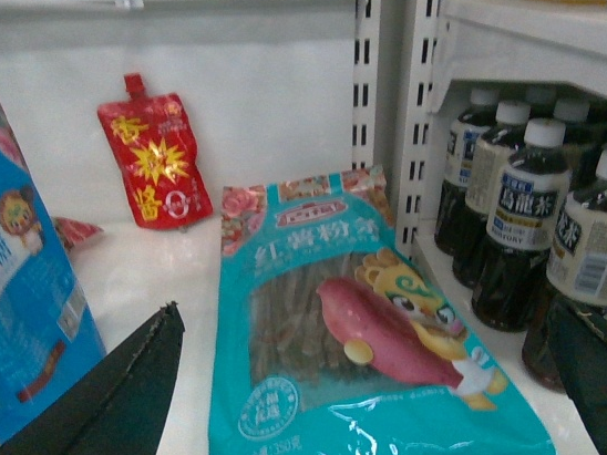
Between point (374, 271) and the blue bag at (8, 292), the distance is 10.1 inches.
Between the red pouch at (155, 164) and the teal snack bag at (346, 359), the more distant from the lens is the red pouch.
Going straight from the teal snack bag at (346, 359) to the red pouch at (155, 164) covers 13.0 inches.
